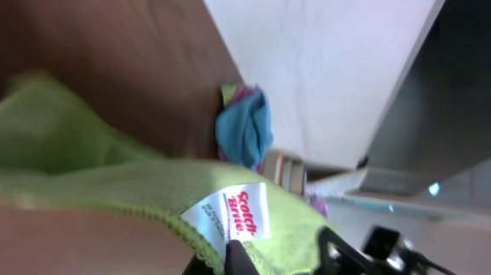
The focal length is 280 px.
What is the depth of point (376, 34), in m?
0.53
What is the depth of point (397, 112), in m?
0.97
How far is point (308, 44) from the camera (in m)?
0.58
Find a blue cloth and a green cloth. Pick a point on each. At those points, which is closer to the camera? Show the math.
Blue cloth: pixel (244, 123), depth: about 55.1 cm
Green cloth: pixel (41, 157), depth: about 22.5 cm
Depths: 22.5 < 55.1
Closer: green cloth
